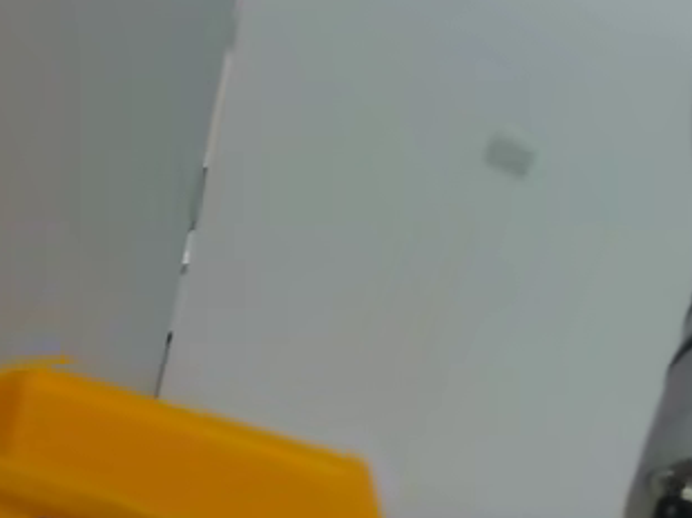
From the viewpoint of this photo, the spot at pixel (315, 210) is 34.9 inches away.
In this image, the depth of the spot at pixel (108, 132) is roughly 30.5 inches.
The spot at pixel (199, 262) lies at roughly 35.7 inches from the camera.
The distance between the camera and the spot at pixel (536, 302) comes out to 33.9 inches.
